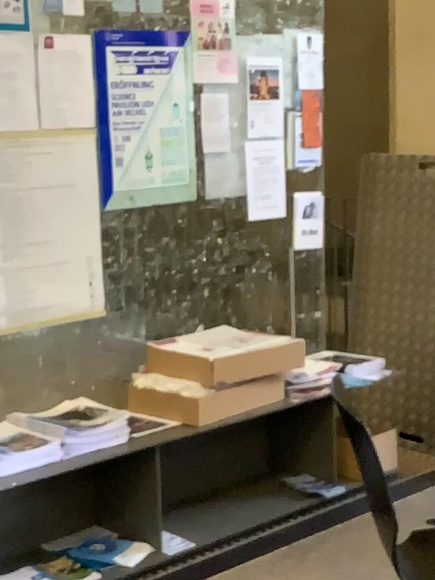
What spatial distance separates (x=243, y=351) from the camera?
3743mm

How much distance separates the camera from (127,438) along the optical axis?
337cm

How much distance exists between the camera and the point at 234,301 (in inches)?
164

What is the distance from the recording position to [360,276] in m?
4.84

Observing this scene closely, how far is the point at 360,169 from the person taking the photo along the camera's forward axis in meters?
4.81

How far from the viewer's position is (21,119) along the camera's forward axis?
3.35 meters

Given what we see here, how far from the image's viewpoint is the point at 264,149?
4145 millimetres

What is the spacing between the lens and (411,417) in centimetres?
447

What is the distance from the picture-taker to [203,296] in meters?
4.02
